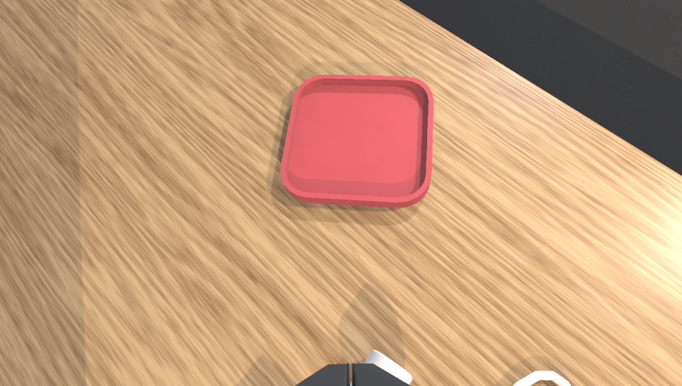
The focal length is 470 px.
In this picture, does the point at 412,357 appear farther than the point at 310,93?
No

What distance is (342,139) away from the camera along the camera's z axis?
40.4 cm

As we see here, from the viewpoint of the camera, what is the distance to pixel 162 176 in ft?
1.341

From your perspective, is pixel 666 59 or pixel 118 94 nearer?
pixel 118 94

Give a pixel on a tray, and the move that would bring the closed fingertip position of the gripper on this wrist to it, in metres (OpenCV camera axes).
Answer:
[359, 141], offset (0.013, -0.108, 0.243)

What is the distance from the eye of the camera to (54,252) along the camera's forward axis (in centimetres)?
38.7

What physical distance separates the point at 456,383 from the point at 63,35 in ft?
1.663

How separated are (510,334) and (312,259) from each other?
0.494ft

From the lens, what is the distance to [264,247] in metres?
0.370

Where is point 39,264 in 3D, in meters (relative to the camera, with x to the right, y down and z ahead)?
(-0.246, 0.058, 0.383)

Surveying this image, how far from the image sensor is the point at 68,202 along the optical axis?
0.407 metres

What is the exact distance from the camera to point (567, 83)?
77.3cm

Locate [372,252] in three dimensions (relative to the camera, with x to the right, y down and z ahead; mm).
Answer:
(24, 45, 360)

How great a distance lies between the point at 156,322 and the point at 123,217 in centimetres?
9.7

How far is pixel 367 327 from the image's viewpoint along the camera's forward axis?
336 millimetres

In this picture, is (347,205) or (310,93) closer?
(347,205)

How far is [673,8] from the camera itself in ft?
1.868

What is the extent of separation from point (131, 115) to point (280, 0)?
19.1 centimetres
